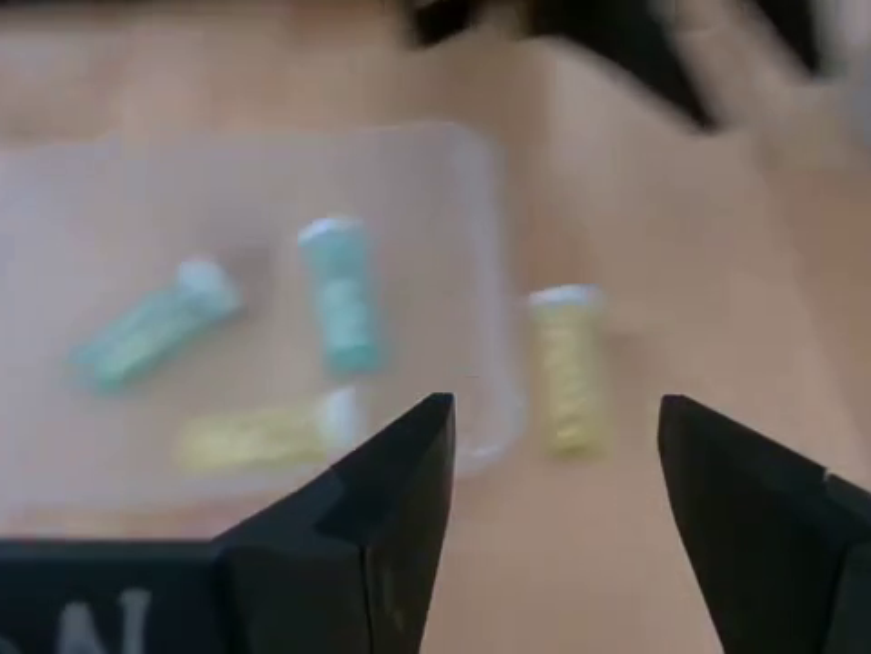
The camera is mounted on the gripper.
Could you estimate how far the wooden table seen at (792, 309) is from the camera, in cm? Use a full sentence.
The wooden table seen at (792, 309) is at a depth of 25.9 centimeters.

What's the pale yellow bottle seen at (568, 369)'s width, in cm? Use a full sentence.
Measured across, the pale yellow bottle seen at (568, 369) comes to 2.7 centimeters.

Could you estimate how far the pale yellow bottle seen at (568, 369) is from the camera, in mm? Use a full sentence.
The z-distance from the camera to the pale yellow bottle seen at (568, 369) is 246 millimeters.

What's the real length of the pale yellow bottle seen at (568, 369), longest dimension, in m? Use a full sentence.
In the real world, the longest dimension of the pale yellow bottle seen at (568, 369) is about 0.075 meters.

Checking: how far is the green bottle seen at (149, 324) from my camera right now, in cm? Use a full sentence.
The estimated depth of the green bottle seen at (149, 324) from the camera is 25.1 centimeters.

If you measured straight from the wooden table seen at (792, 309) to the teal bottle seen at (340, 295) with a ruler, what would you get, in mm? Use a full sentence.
The distance from the wooden table seen at (792, 309) to the teal bottle seen at (340, 295) is 200 millimeters.

